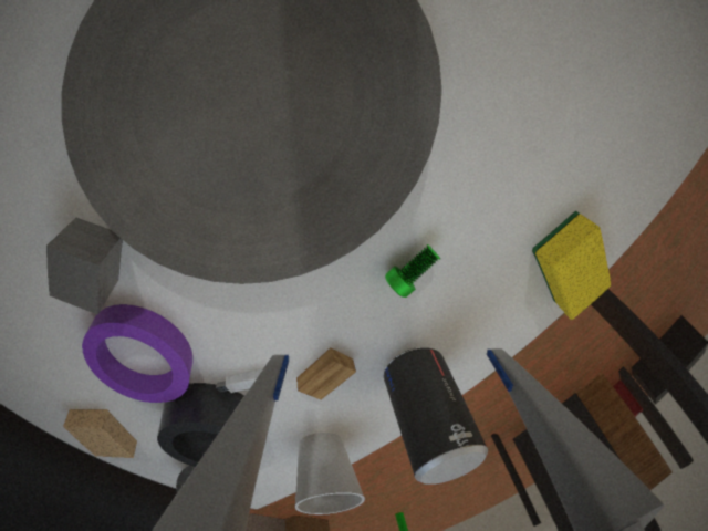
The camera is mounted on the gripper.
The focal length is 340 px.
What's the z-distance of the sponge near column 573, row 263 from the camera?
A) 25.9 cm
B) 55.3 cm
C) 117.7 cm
A)
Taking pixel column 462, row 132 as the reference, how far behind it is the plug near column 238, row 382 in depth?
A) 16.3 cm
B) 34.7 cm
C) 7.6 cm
C)
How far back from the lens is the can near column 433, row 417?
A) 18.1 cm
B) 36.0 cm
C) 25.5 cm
C)
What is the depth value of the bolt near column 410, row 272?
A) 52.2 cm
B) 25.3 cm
B)
